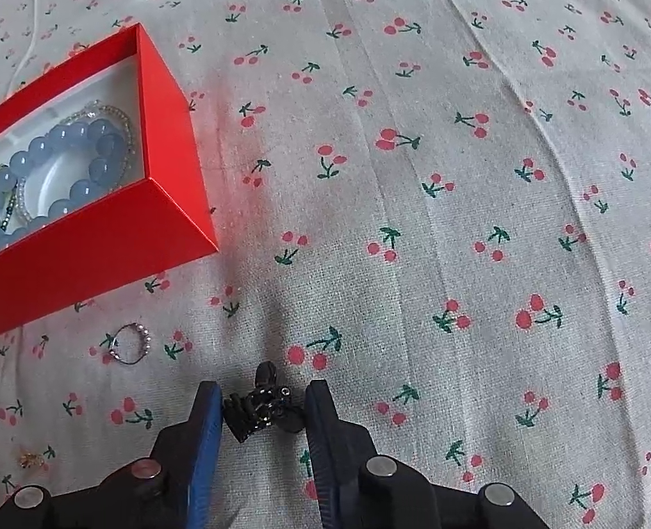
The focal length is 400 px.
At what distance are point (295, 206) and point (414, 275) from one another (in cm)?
5.1

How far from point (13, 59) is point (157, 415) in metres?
0.338

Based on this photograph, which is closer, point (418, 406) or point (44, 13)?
point (418, 406)

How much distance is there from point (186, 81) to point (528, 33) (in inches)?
7.38

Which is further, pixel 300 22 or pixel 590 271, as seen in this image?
pixel 300 22

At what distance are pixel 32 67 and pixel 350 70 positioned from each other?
237 millimetres

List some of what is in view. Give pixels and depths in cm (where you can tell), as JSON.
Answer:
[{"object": "silver ring", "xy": [129, 343]}, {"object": "small black ornament", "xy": [261, 410], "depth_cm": 11.6}, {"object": "red box", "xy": [72, 270], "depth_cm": 12.8}, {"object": "blue bead bracelet", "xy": [65, 161]}]

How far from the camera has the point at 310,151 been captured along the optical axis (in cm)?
15.7

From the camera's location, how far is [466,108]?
0.155 m

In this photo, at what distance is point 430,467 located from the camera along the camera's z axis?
11.1 centimetres

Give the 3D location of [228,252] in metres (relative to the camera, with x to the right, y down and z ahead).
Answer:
(-0.038, -0.005, 0.150)

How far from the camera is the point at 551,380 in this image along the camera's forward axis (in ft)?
0.378

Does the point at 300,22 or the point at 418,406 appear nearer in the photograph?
the point at 418,406

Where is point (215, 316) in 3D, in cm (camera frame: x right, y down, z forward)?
(-4.1, 1.9, 14.1)

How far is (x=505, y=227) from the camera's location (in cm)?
13.5

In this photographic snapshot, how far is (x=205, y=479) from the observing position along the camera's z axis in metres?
0.076

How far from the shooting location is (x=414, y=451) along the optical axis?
11.4 cm

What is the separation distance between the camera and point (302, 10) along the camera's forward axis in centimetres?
18.6
